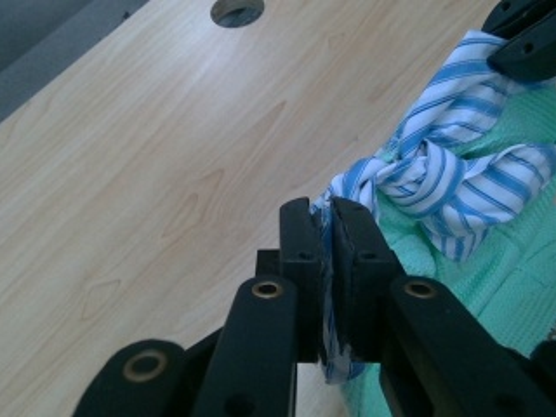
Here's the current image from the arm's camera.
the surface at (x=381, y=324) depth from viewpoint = 0.077 m.
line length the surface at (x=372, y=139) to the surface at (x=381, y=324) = 0.203 m.
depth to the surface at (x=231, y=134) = 0.278 m.
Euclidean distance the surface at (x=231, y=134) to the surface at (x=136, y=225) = 0.093 m.
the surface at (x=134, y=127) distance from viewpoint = 0.292 m.
